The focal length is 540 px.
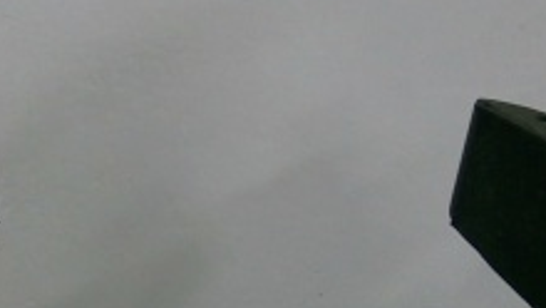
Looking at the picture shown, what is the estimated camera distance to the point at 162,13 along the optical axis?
0.601 ft

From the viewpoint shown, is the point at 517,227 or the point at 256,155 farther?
the point at 256,155

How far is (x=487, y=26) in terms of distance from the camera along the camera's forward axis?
201mm

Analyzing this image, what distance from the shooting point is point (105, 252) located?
14.3 centimetres

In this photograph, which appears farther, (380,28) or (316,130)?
(380,28)

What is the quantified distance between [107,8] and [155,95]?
0.039 m

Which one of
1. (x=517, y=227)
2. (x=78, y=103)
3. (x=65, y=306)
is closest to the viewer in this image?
(x=517, y=227)

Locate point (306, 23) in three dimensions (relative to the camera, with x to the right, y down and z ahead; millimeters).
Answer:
(11, -44, 190)

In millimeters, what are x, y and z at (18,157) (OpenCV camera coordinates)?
(-75, 1, 151)

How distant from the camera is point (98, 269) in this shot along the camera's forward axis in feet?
0.461

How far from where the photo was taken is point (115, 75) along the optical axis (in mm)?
169

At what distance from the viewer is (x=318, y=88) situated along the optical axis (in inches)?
7.03

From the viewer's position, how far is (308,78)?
0.180m

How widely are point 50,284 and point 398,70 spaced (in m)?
0.128

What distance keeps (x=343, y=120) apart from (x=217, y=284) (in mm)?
66

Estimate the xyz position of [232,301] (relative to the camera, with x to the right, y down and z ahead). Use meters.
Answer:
(-0.011, 0.040, 0.143)

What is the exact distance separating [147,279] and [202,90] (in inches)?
2.47

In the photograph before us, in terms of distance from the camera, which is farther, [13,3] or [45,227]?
[13,3]

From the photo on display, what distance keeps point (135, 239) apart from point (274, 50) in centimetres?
7.9

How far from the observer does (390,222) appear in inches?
6.35

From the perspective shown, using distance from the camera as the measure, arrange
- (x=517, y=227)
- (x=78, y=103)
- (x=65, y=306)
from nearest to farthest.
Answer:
1. (x=517, y=227)
2. (x=65, y=306)
3. (x=78, y=103)

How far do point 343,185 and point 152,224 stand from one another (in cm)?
5.8

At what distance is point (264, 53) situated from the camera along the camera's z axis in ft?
0.596
